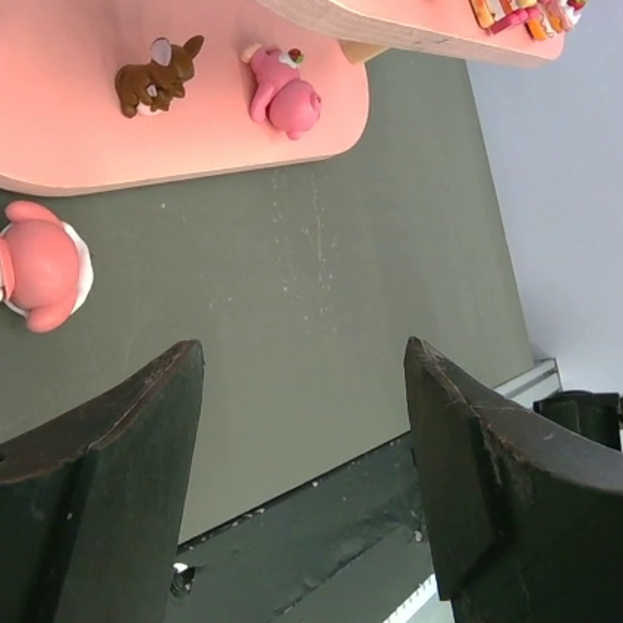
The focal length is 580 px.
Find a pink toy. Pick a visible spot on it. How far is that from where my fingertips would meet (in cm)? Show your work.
Where the fingertips would meet: at (301, 353), depth: about 14.9 cm
Pink toy: at (34, 267), depth: about 24.6 cm
Forward = object depth - fingertip depth = 24.6 - 14.9 = 9.7 cm
Right of the fingertips: about -11.5 cm
Down from the fingertips: about -2.4 cm
Total distance = sqrt(forward^2 + right^2 + down^2) = sqrt(9.7^2 + (-11.5)^2 + (-2.4)^2) = 15.2 cm
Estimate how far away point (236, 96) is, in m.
0.373
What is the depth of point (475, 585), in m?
0.085
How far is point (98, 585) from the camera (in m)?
0.078
